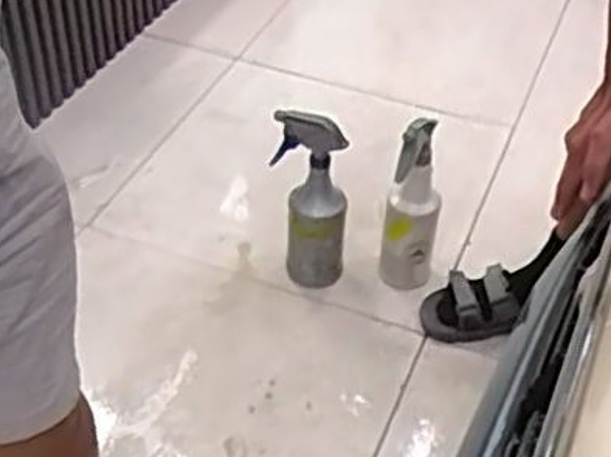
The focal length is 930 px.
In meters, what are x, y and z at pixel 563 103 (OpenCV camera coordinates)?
(0.734, -0.357, 2.662)

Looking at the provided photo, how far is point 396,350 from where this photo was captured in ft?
4.646

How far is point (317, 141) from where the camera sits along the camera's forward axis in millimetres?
1364

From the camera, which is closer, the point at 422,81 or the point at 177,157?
the point at 177,157

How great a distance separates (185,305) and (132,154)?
1.307 feet

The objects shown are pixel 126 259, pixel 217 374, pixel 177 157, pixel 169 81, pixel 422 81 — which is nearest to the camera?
pixel 217 374

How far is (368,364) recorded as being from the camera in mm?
1393

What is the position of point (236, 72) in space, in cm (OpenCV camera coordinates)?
(-14.2, -32.1, 193.6)

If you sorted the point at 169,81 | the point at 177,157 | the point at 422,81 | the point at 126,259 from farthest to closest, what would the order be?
1. the point at 422,81
2. the point at 169,81
3. the point at 177,157
4. the point at 126,259

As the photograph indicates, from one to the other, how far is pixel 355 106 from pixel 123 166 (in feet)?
1.530

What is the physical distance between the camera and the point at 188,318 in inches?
57.51

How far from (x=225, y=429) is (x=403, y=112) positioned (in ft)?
2.559

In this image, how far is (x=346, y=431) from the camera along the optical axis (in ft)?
4.240

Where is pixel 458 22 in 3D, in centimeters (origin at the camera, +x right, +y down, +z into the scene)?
(44.6, -60.1, 275.1)

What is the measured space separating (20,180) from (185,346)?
2.624ft

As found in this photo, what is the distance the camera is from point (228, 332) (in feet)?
4.746

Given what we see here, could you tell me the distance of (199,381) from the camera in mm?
1369

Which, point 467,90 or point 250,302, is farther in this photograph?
point 467,90

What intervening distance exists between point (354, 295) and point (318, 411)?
0.848 feet

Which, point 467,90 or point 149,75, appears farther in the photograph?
point 467,90

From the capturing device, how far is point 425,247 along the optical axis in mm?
1478

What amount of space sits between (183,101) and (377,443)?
89.4cm

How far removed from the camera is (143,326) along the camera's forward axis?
144.5 centimetres
